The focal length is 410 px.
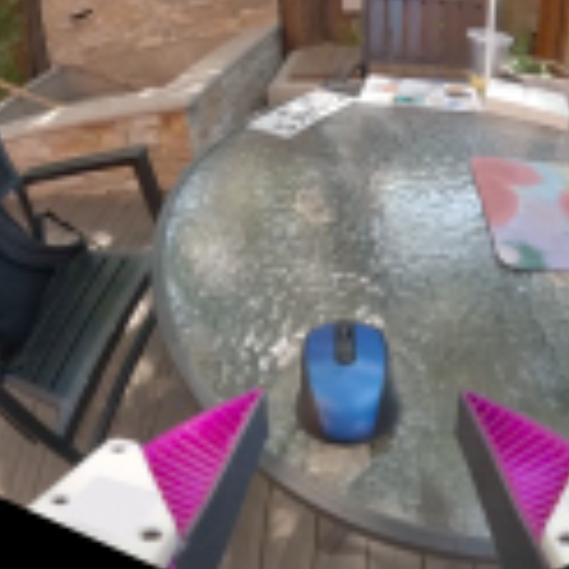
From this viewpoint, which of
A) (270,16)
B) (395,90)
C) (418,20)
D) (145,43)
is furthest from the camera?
(145,43)

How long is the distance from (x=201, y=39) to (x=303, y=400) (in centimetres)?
355.6

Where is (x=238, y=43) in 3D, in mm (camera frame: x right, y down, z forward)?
(-373, -1563, 2336)

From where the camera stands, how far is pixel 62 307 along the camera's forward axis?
2.609 feet

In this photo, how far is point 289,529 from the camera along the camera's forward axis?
815 mm

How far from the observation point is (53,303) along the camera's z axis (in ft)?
2.660

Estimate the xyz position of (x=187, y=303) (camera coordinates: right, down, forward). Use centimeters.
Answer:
(-8.3, 1.6, 33.8)

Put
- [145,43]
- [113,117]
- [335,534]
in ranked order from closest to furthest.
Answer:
[335,534] → [113,117] → [145,43]

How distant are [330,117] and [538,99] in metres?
0.362

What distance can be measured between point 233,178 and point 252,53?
219.5cm

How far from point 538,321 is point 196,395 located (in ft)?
0.868

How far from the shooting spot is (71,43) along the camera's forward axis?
3.131 m

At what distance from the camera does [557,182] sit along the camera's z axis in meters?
0.396

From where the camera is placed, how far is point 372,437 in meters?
0.227

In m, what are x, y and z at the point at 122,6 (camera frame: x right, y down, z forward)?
(-1.642, -2.429, 2.824)

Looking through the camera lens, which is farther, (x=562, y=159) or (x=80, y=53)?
(x=80, y=53)

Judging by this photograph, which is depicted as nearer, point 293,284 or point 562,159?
point 293,284

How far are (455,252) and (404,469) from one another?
205mm

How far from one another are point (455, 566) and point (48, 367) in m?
0.938

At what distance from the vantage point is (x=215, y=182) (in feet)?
1.547

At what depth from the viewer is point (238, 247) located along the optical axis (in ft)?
1.249

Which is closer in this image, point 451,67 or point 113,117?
point 451,67

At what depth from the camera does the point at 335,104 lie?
608 millimetres
